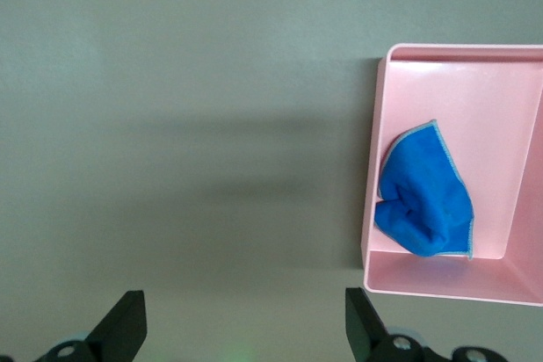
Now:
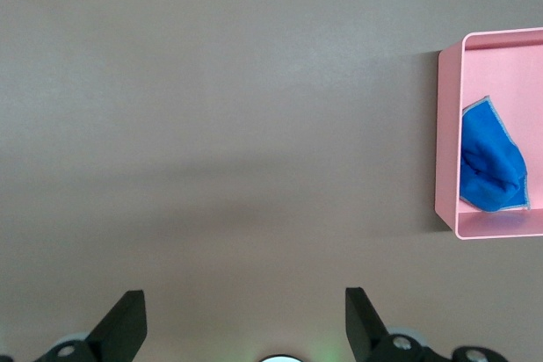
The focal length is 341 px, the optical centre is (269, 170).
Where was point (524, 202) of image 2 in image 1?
[467, 250]
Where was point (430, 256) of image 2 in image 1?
hidden
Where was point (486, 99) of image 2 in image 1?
[432, 124]
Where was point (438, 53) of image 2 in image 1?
[378, 61]
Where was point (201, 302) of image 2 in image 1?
[104, 307]
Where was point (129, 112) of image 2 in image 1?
[25, 95]
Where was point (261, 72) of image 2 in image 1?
[168, 64]
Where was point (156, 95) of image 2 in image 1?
[53, 79]
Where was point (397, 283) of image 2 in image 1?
[312, 317]
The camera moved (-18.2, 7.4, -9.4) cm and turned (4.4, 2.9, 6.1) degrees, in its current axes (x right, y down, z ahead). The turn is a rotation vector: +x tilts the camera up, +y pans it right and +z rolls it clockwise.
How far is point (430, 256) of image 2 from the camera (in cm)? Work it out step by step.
In image 1: hidden, so can't triangulate
Depth by eye ≈ 66.8 cm
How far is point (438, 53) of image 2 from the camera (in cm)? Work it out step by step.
In image 1: (378, 61)
Lens distortion: small
Without the rotation = (378, 61) rotated by (-4.4, -2.9, -6.1) degrees = (347, 81)
Parallax in x = 347 - 438 = -91 px
Pixels from centre = 347 - 269 = 78 px
Depth = (focal length * move right - pixels from centre * move ahead) / parallax = (341 * (-18.2) - 78 * (-9.4)) / (-91) = (-6206.2 - (-733.2)) / (-91) = -5473 / (-91) = 60.1 cm
